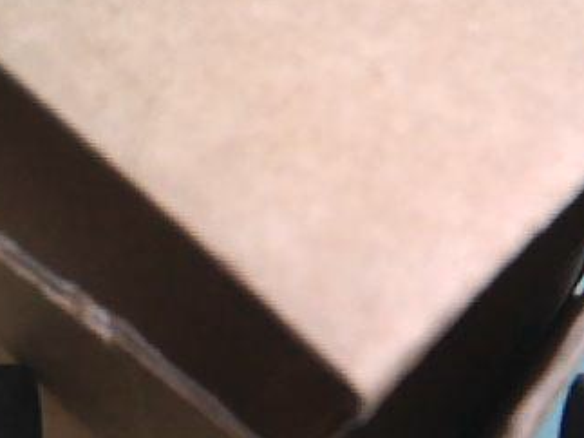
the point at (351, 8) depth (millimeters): 106
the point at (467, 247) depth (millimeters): 87
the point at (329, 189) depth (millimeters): 90
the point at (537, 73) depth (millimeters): 102
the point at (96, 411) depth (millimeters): 118
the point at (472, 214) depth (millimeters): 90
